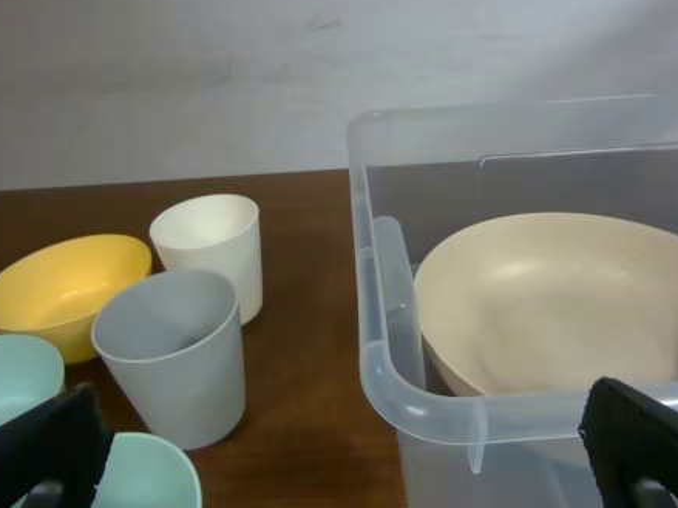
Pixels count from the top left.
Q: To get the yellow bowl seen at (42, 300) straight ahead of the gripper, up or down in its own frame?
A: Down
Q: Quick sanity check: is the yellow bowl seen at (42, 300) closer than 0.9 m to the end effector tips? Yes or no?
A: Yes
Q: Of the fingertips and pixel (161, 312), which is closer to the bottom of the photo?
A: The fingertips
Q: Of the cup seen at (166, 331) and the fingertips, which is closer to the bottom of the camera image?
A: The fingertips
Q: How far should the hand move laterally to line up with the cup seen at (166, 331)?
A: 110 mm left
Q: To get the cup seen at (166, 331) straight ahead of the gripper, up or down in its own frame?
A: Down
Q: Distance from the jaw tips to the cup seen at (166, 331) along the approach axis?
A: 171 mm
